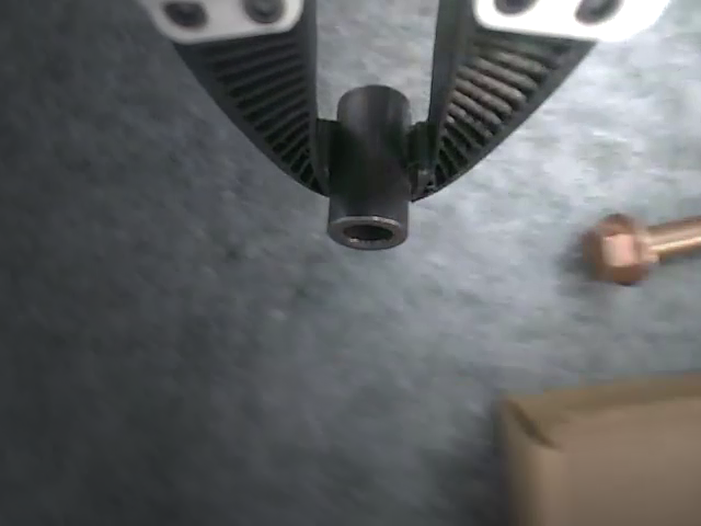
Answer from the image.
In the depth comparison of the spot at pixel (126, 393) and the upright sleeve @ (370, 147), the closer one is the upright sleeve @ (370, 147).
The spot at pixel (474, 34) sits 7.9 cm from the camera.
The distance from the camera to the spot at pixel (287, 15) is 7.3 cm.
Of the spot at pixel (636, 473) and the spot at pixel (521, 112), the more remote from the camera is the spot at pixel (636, 473).
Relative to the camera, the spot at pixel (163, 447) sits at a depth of 14.7 cm.
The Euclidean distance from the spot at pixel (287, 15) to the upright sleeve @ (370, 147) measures 4.7 cm.
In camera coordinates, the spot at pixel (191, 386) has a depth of 14.7 cm.
